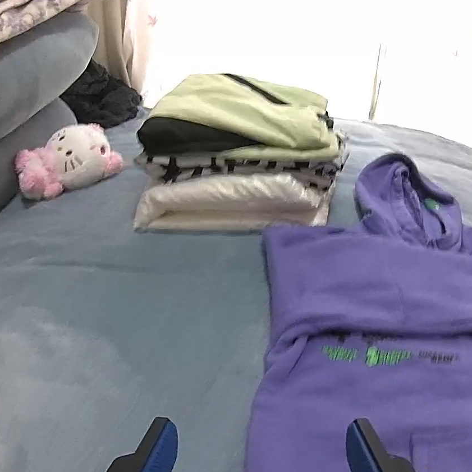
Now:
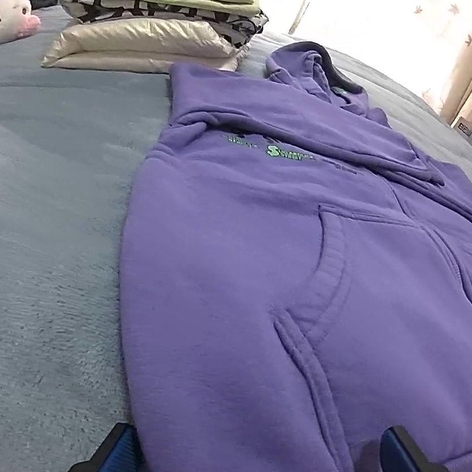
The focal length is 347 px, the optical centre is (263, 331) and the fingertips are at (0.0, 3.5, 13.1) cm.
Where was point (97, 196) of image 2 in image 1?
[216, 466]
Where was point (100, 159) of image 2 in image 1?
[213, 398]
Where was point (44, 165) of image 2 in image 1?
[163, 409]
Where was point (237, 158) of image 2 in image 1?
[336, 385]
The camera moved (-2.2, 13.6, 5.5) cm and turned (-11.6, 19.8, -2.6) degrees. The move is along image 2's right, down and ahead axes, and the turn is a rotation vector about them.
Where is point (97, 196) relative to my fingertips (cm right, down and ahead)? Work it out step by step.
Match in image 1: (216, 466)
Lens distortion: too large to triangulate
Depth by eye: about 20.1 cm
Right of the camera: about -11.1 cm
Down from the camera: about -9.0 cm
From the fingertips = (right, down, depth) - fingertips = (-11.1, -9.0, 20.1) - (0.0, 3.5, 13.1) = (-11.1, -12.5, 7.0) cm
If I closed now, would that point be between the fingertips? no
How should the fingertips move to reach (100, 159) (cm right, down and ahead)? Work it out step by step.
Match in image 1: (213, 398)
Lens distortion: too large to triangulate
Depth by eye: about 22.8 cm
Right of the camera: about -12.9 cm
Down from the camera: about -13.6 cm
From the fingertips = (right, down, depth) - fingertips = (-12.9, -13.6, 22.8) - (0.0, 3.5, 13.1) = (-12.9, -17.1, 9.7) cm
If I closed now, would that point be between the fingertips? no
